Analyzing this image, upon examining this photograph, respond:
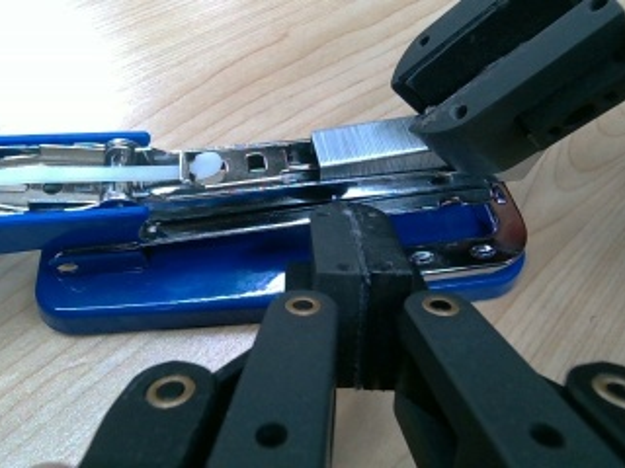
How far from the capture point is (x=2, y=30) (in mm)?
169

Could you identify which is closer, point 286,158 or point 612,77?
point 612,77

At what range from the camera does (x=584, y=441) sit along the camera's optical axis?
0.034 m

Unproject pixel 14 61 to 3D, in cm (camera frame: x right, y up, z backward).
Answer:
(-11.5, 6.7, -15.9)

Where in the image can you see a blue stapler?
(280,272)

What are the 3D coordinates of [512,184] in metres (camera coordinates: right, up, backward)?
(0.072, 0.018, -0.153)

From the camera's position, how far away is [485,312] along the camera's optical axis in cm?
12.2

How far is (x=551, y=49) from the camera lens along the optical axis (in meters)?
0.076

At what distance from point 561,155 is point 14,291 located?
18.9 centimetres

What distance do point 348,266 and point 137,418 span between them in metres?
0.035

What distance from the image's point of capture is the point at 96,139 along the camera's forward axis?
0.099 metres

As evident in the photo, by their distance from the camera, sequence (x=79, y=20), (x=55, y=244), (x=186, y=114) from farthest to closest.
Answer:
(x=79, y=20)
(x=186, y=114)
(x=55, y=244)

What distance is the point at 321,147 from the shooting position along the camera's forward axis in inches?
4.05

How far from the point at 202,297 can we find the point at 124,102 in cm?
9.2

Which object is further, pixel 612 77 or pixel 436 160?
pixel 436 160

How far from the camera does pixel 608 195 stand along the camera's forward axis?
0.512ft

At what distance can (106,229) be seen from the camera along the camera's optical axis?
0.302 ft

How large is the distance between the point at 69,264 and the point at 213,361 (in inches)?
1.63
